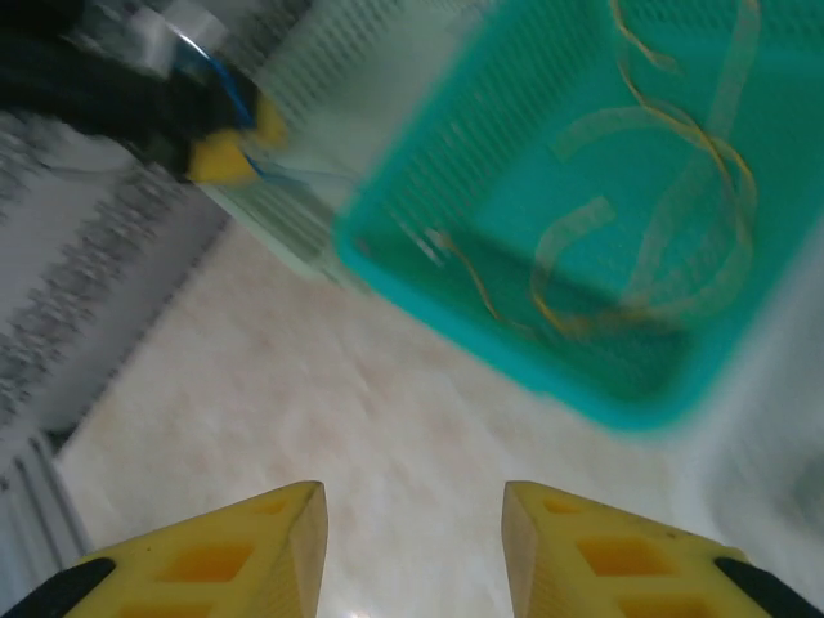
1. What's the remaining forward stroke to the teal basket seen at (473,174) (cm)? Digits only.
36.0
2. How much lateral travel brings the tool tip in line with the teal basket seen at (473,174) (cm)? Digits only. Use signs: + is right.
5.1
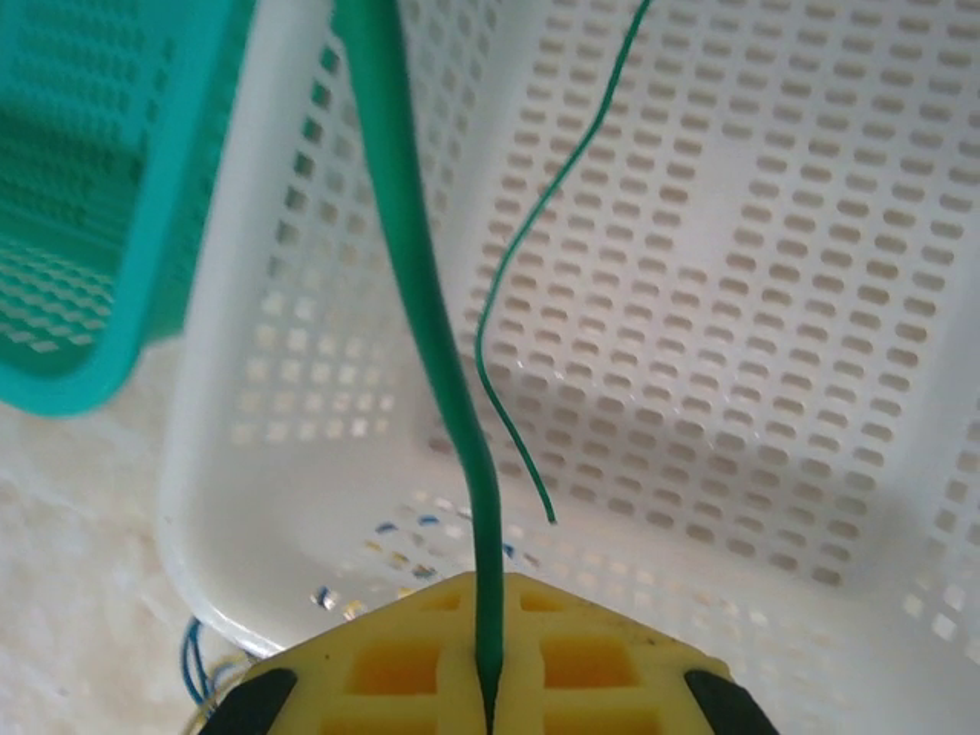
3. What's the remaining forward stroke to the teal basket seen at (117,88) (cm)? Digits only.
26.1
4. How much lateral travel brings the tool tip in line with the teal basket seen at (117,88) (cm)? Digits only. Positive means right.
-18.5
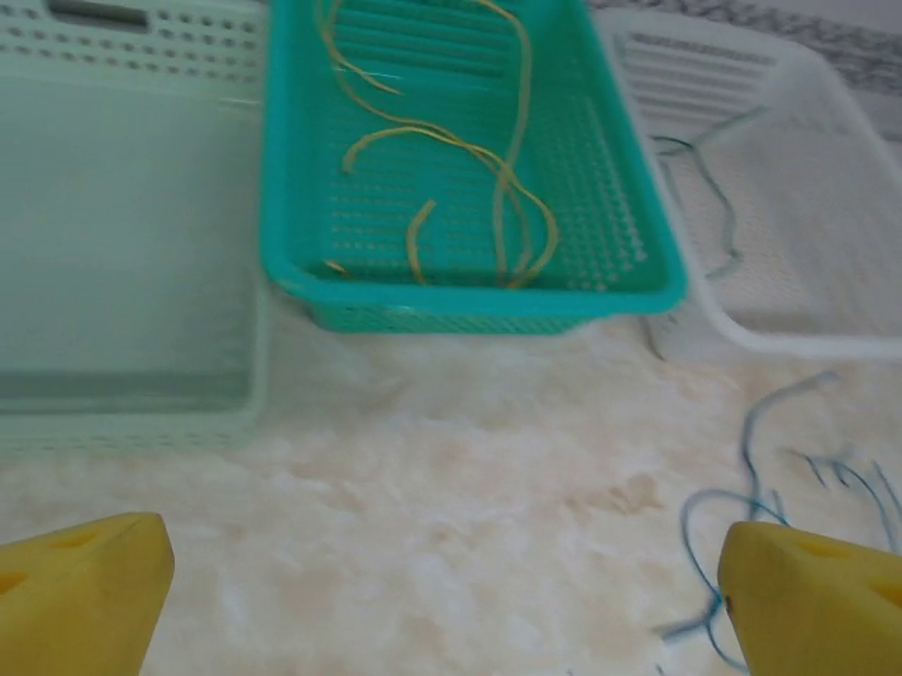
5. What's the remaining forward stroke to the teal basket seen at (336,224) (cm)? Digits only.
35.5
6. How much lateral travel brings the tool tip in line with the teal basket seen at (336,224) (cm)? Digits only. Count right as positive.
-8.5
